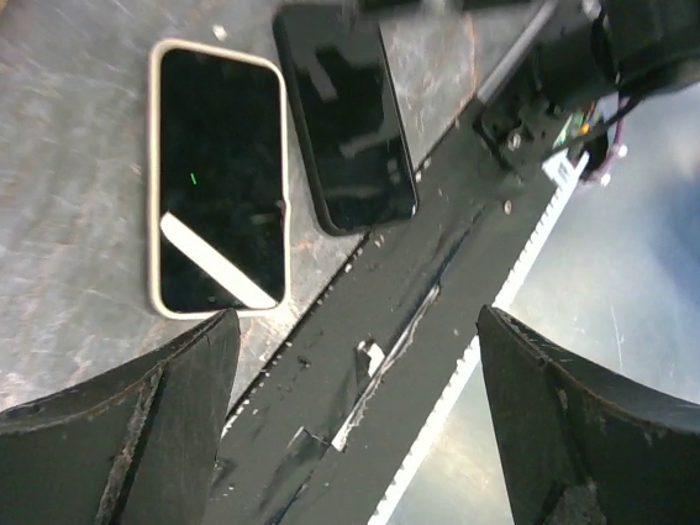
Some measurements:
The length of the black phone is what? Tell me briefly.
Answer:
Judging from the image, the black phone is about 5.9 inches long.
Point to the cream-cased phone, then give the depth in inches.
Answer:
217,198, 10.4 inches
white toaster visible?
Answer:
nope
